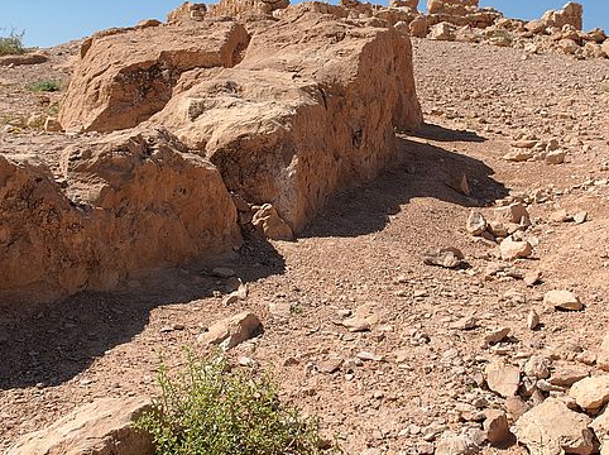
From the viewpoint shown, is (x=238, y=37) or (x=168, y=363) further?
(x=238, y=37)

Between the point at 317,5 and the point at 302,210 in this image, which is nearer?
the point at 302,210

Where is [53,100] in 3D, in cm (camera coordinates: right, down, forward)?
(-356, -182, 1023)

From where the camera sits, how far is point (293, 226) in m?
5.48

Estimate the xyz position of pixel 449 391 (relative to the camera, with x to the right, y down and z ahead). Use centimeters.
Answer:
(71, 80, 346)

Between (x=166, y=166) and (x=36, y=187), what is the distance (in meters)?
0.95

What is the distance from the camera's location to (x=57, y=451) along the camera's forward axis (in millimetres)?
2761

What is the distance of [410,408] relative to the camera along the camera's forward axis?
3.36 m

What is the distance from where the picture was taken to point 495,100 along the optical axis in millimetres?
10168

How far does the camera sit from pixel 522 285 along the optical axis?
491 centimetres

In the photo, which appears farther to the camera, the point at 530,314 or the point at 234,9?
the point at 234,9

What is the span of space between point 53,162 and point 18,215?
0.59 metres

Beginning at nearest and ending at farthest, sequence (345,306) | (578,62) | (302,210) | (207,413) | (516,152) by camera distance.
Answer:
(207,413), (345,306), (302,210), (516,152), (578,62)

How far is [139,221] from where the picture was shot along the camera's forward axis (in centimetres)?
466

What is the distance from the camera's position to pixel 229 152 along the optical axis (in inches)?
220

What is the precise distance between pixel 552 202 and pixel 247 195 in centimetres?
299

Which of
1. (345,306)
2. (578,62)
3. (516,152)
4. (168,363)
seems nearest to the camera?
(168,363)

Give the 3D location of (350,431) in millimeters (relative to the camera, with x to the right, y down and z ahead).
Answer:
(214, 928, 3244)

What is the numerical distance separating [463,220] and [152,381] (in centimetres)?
351

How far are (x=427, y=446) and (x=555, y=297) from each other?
184 cm

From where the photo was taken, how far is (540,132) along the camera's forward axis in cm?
883

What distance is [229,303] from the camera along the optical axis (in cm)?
438

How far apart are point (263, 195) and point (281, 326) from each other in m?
1.56
